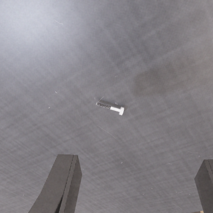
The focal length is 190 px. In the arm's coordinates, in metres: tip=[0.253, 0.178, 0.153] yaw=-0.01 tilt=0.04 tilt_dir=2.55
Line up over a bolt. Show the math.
Bolt: pixel (112, 108)
Where the gripper would land: (138, 98)
Error right in the image ≈ -0.023 m
Error up in the image ≈ -0.008 m
Image right, in the arm's axes = (cos(yaw), sin(yaw)) = (cos(-0.01), sin(-0.01)) = (1.000, -0.010)
Image up, in the arm's axes = (-sin(yaw), cos(yaw)) = (0.010, 1.000)
Move = error right · image right + error up · image up = -0.023 · (1.000, -0.010) + (-0.008) · (0.010, 1.000) = (-0.023, -0.008) m
New position = tip + move = (0.253, 0.178) + (-0.023, -0.008) = (0.230, 0.170) m
Distance to move = √((-0.023)² + (-0.008)²) = 0.024 m
Lined up before the move (within 0.02 m)? 0.024 ≥ 0.02, so no
